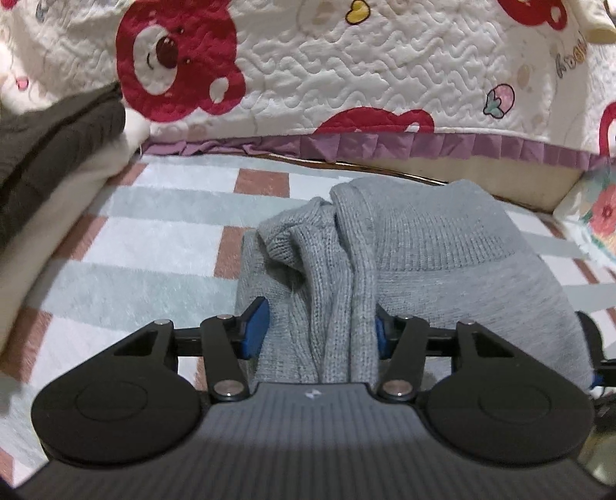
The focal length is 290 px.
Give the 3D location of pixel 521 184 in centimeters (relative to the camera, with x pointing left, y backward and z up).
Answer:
(-45.1, -48.7, 12.3)

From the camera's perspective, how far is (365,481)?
3.4cm

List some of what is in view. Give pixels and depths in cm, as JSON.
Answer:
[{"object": "rug", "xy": [146, 239], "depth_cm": 24.9}, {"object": "sweater", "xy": [443, 246], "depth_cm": 18.4}]

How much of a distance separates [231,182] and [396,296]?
26.6 cm

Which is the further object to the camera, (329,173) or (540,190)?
(540,190)

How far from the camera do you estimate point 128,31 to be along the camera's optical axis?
27.9 centimetres

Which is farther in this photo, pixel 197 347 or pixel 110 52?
pixel 110 52

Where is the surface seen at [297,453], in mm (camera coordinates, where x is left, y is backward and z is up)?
(2, -41, -37)

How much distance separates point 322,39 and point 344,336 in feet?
1.26

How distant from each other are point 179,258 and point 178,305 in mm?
52

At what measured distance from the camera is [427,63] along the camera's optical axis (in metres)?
0.35

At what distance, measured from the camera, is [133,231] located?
9.92 inches

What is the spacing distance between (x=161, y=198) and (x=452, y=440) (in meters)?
0.34

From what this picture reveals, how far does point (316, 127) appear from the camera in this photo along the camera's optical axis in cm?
41.3

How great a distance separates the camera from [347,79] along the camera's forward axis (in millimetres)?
368

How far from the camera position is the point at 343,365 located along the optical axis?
0.11 metres

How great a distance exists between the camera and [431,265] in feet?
0.57

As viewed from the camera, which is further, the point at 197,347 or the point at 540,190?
the point at 540,190
